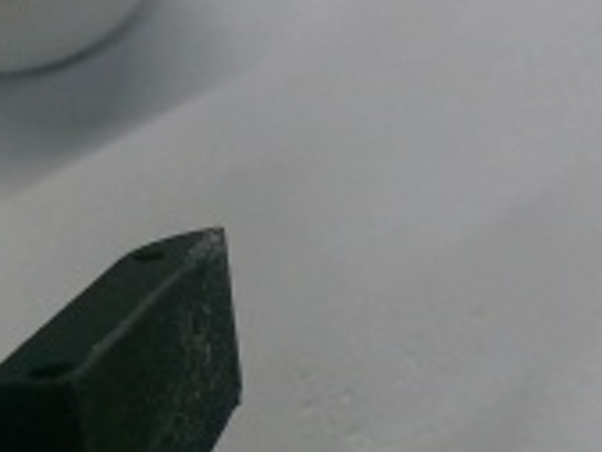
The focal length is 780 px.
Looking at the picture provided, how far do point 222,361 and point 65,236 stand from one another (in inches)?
4.56

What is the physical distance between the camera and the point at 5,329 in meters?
0.200

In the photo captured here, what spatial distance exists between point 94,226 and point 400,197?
7.7 cm

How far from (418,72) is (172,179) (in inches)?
2.83

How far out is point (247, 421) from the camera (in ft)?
0.596

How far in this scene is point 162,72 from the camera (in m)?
0.228

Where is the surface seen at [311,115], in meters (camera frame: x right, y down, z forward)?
(0.004, -0.029, 0.216)

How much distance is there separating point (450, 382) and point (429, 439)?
1.5 centimetres

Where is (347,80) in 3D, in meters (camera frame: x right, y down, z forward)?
(0.014, -0.040, 0.220)

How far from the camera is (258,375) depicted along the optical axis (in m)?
0.186

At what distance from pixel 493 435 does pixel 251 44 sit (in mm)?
127

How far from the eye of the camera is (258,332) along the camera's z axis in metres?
0.191

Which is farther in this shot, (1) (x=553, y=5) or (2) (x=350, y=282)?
(1) (x=553, y=5)

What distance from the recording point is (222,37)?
0.231 m

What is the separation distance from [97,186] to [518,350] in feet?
0.375

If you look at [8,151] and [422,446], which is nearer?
[422,446]

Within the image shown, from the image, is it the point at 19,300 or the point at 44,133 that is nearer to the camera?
the point at 19,300

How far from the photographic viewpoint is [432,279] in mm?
191

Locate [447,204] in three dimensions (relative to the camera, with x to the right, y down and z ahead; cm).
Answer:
(3.8, -0.6, 19.9)

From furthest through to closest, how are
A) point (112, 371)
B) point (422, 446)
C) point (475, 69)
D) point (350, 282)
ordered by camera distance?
point (475, 69) > point (350, 282) > point (422, 446) > point (112, 371)

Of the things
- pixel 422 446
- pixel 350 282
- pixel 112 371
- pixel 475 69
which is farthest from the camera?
pixel 475 69

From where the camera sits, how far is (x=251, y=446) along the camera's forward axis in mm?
179

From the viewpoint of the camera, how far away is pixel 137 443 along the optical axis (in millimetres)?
84
